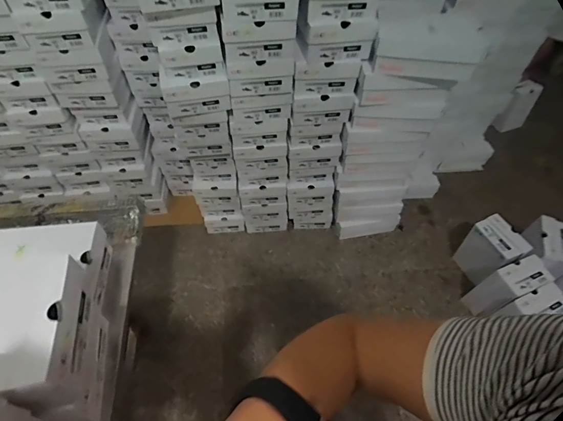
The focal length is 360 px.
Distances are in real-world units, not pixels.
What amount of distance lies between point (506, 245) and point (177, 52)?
126.0cm

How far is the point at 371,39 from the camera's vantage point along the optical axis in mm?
1027

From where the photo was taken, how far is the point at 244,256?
5.217ft

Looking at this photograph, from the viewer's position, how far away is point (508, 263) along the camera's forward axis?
1.288 meters

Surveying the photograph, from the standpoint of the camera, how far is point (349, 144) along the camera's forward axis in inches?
49.29

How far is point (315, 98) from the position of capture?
1.128 m

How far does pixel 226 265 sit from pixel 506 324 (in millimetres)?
1393

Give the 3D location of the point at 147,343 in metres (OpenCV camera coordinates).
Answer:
(-0.497, 0.493, 1.332)

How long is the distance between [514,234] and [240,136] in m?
1.031

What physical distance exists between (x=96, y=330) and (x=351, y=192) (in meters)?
1.049

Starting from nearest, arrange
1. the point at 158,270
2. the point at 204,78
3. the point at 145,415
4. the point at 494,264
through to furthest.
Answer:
the point at 204,78
the point at 145,415
the point at 494,264
the point at 158,270

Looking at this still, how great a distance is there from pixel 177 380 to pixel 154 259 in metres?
0.509

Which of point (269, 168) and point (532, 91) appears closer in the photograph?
point (269, 168)

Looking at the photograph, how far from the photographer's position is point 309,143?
4.158ft

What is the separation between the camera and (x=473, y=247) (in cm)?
139.0

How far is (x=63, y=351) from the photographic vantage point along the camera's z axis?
18.61 inches

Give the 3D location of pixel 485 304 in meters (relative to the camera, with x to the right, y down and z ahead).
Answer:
(0.731, 0.337, 1.286)

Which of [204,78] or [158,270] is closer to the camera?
[204,78]

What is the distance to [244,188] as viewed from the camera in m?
1.434

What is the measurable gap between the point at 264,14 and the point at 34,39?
68.1 cm

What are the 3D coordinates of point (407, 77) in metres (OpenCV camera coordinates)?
(0.354, -0.373, 1.008)

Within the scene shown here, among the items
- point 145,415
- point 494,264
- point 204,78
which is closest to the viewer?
point 204,78
